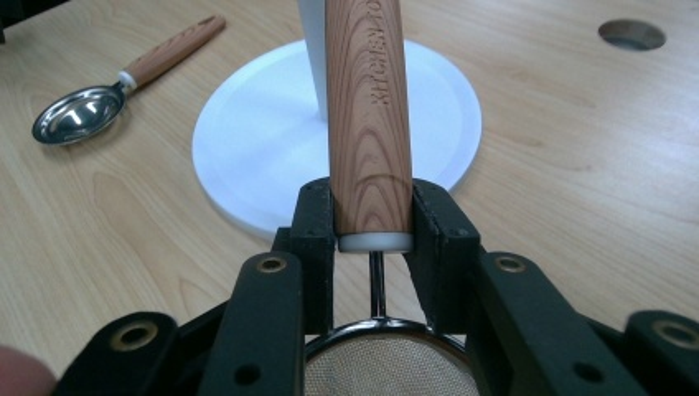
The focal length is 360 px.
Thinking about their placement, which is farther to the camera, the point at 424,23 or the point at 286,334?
the point at 424,23

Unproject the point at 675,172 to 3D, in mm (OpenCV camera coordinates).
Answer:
(201, -16, 219)

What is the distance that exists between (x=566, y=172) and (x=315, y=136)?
0.165 m

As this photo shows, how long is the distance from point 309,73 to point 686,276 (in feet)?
0.894

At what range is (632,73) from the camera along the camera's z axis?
27.3cm

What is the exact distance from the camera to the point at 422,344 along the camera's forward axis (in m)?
0.087

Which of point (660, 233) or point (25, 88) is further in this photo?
point (25, 88)

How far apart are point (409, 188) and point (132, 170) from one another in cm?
24.2

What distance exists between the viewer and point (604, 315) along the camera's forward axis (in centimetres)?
17.5

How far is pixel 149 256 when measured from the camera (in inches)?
8.61

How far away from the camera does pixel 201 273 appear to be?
0.209 metres

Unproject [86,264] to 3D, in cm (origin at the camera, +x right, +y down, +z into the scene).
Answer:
(-16.2, 4.2, 22.0)

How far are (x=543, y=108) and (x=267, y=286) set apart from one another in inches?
10.40

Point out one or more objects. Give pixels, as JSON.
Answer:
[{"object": "fine mesh bowl", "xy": [388, 367]}]

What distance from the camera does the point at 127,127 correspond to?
29.3 centimetres

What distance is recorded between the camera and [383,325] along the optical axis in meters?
0.086

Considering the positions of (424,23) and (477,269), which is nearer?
(477,269)

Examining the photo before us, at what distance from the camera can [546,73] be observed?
283 millimetres
